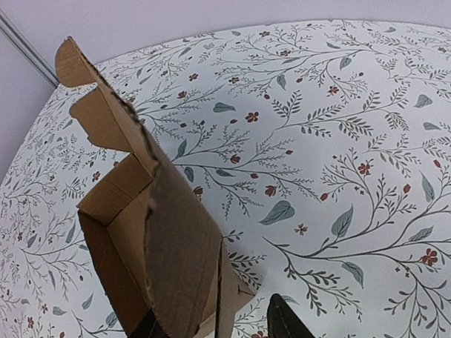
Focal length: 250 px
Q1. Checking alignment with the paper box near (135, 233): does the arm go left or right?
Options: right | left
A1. left

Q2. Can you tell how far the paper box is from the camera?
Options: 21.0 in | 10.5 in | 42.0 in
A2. 10.5 in

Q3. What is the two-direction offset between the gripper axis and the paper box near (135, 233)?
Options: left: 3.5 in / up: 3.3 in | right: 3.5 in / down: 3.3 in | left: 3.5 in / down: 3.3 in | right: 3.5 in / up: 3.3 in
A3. left: 3.5 in / down: 3.3 in

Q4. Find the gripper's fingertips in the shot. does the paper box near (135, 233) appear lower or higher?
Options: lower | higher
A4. higher

